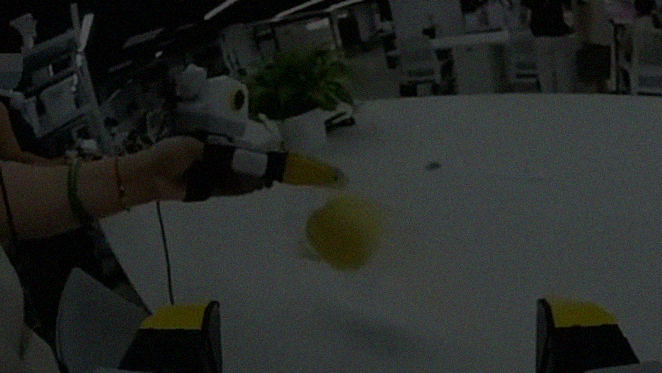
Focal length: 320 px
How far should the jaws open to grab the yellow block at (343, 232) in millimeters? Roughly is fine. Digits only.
75
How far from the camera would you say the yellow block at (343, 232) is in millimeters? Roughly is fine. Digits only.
303
